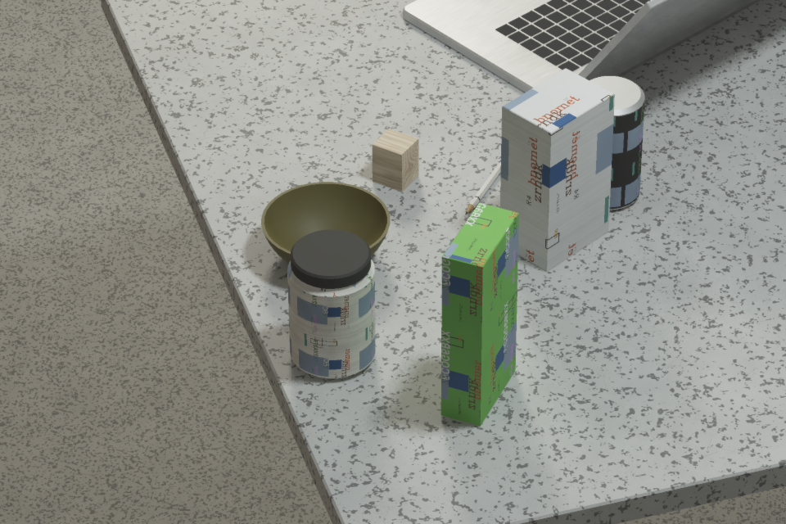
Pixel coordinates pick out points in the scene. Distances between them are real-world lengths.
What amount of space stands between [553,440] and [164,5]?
820mm

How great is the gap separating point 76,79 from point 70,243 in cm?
38.7

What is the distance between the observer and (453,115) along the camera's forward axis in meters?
3.31

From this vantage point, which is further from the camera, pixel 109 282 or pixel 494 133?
pixel 109 282

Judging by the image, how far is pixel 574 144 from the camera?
304.2cm

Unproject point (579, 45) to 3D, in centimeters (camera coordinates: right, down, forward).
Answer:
(19.7, -22.9, 339.1)

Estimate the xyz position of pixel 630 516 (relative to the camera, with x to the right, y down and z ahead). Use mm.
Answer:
(211, 227, 2862)

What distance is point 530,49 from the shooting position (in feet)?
11.11

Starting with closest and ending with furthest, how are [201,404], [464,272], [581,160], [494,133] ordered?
[464,272] < [581,160] < [494,133] < [201,404]

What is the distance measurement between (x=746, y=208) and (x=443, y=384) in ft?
1.44

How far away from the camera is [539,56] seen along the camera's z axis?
11.081 ft

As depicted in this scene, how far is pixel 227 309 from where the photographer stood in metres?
4.17

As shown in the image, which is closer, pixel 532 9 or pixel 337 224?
pixel 337 224

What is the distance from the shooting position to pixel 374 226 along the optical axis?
3128mm

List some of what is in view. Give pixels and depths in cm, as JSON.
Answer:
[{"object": "box", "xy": [479, 313], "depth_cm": 284.5}]

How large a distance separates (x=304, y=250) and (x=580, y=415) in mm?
294

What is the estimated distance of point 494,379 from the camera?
2.93 metres

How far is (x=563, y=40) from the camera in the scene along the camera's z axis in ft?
11.15
